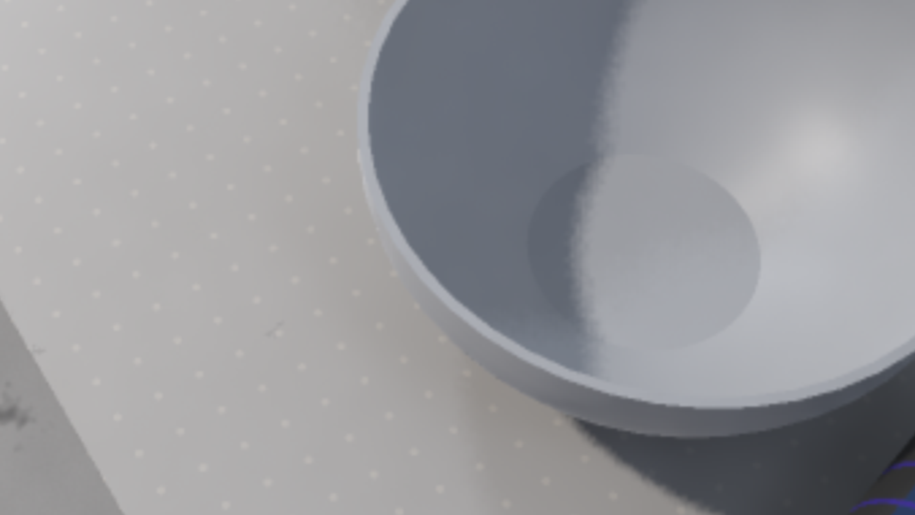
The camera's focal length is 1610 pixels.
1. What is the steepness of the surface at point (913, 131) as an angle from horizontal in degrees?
59
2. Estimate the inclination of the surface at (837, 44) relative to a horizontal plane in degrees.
59
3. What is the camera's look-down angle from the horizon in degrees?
57
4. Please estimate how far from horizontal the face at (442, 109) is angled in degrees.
47
